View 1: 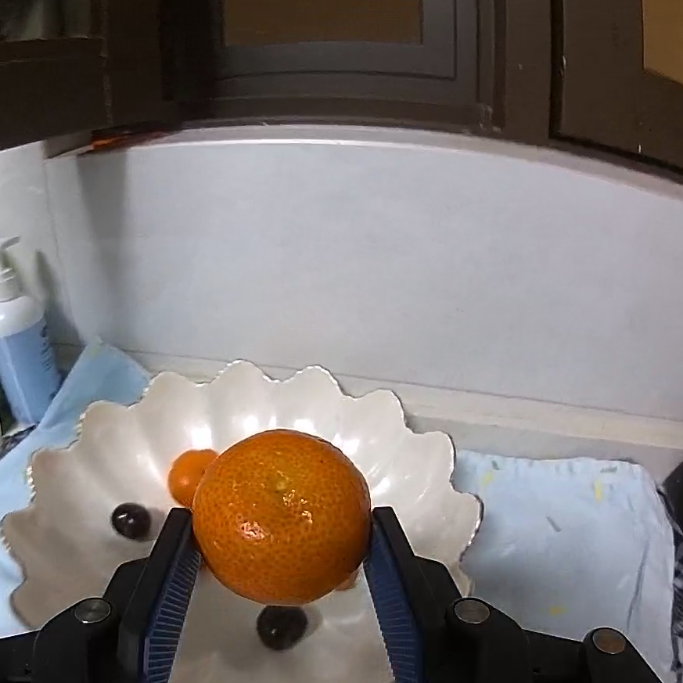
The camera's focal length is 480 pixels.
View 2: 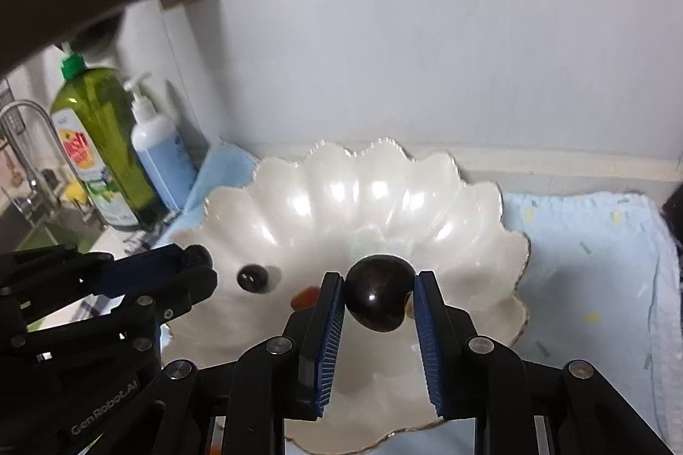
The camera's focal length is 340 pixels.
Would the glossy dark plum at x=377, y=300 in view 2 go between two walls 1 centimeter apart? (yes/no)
No
